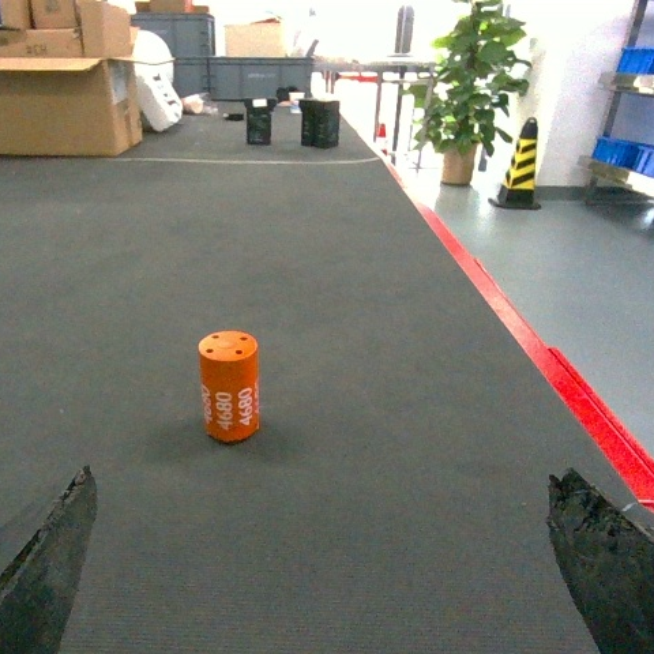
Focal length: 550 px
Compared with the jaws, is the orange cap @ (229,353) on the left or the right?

Hmm, left.

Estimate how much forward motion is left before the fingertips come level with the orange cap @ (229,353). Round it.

About 10 inches, forward only.

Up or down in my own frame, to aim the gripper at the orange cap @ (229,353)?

Move the gripper down.

